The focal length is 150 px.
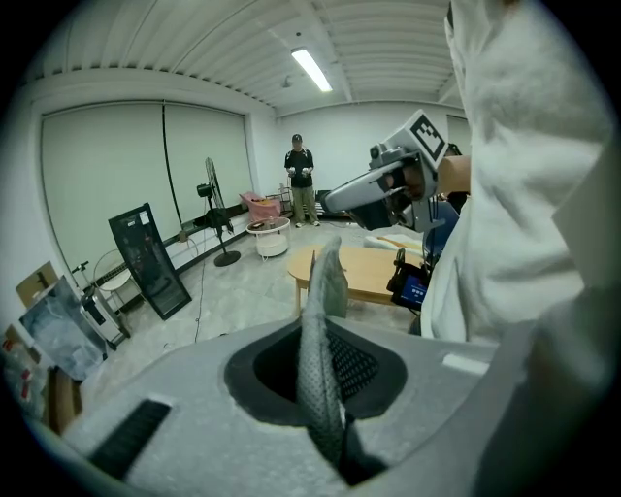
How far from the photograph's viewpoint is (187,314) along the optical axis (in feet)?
3.71

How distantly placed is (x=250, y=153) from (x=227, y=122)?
0.86 metres

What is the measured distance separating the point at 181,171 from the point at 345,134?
135.55 inches

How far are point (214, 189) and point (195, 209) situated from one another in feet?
2.75

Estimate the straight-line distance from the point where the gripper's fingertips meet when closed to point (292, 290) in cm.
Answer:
141.9

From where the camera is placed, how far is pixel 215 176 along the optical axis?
5.438 feet

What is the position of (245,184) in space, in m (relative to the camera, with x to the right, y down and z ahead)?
(-1.475, -1.375, 3.083)

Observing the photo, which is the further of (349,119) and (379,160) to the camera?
(349,119)

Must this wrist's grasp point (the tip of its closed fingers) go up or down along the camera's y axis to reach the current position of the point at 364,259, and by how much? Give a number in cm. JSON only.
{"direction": "down", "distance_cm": 6.1}

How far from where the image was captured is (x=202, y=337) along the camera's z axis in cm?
93.6

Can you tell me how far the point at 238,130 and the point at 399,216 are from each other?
3805 millimetres

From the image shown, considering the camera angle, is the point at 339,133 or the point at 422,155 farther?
the point at 339,133

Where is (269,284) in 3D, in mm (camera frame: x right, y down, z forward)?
(-449, 448, 1549)

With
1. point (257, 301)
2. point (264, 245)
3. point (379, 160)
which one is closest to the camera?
point (379, 160)

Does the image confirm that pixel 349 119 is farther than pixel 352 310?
Yes

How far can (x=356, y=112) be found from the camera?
8.548 ft

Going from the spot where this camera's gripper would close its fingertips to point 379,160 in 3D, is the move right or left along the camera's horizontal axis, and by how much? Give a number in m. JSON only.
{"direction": "right", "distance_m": 0.097}

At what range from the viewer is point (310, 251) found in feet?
3.94

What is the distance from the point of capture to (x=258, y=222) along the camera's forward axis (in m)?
2.11

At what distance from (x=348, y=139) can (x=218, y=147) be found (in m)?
2.84

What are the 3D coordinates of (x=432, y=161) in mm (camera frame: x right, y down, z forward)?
(147, -99, 131)

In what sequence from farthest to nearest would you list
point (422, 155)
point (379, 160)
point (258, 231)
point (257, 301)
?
1. point (258, 231)
2. point (257, 301)
3. point (379, 160)
4. point (422, 155)

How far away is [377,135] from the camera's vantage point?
2.69 metres

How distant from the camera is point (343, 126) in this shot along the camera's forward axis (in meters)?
2.87

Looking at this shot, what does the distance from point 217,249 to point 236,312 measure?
1.64 metres

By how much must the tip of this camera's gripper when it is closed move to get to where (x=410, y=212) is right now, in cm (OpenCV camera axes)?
(13.1, -9.8, 6.6)

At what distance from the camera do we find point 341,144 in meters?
3.06
